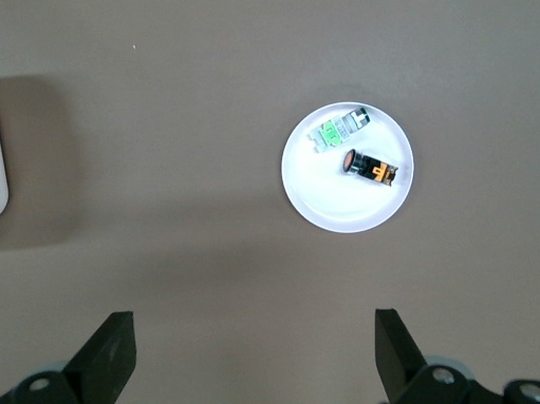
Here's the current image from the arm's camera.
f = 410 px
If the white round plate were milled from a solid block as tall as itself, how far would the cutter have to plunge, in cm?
1.4 cm
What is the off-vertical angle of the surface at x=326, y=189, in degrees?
89 degrees
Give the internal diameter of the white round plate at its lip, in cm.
17.2 cm
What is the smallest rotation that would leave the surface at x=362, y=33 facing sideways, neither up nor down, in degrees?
90 degrees
